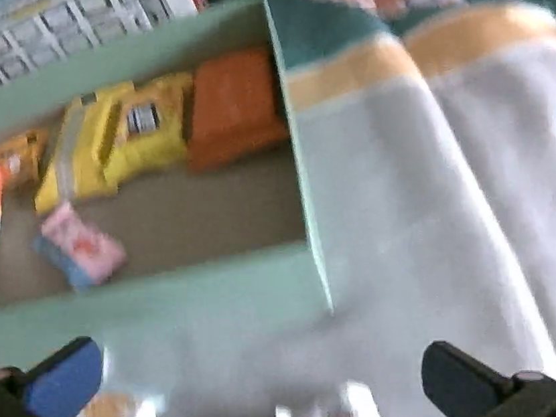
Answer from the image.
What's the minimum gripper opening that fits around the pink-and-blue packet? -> About 3.7 centimetres across.
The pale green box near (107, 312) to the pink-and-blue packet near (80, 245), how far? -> Roughly 8.0 centimetres in a straight line.
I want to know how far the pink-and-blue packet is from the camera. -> It's roughly 30.3 centimetres from the lens.
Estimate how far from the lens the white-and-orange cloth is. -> Roughly 26.6 centimetres from the viewpoint.
